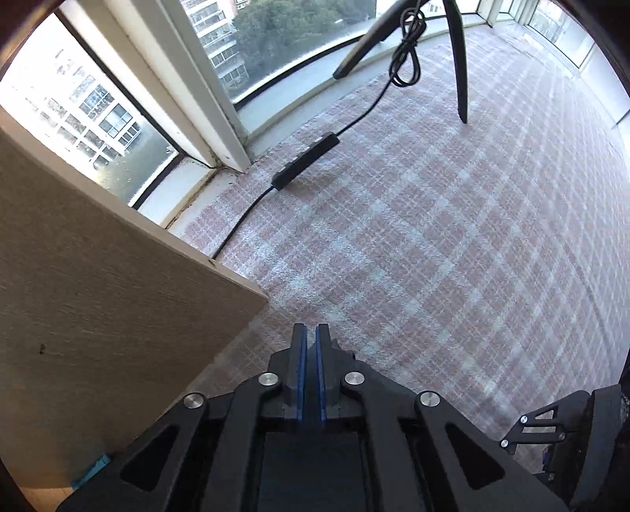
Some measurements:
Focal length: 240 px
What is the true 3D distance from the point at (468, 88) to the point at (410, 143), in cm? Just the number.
17.4
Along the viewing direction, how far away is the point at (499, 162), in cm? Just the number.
19.2
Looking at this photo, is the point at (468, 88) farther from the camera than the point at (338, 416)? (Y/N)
Y
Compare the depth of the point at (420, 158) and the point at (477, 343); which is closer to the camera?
point at (477, 343)
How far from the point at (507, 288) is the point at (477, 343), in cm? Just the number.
6.1
